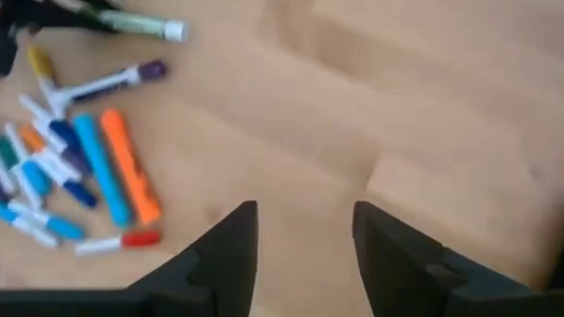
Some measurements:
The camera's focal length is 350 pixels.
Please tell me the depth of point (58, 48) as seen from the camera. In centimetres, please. 37.1 centimeters
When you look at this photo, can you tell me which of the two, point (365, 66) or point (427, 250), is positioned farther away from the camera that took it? Point (365, 66)
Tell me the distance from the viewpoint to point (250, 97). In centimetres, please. 34.6 centimeters
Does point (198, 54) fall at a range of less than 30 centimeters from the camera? Nope
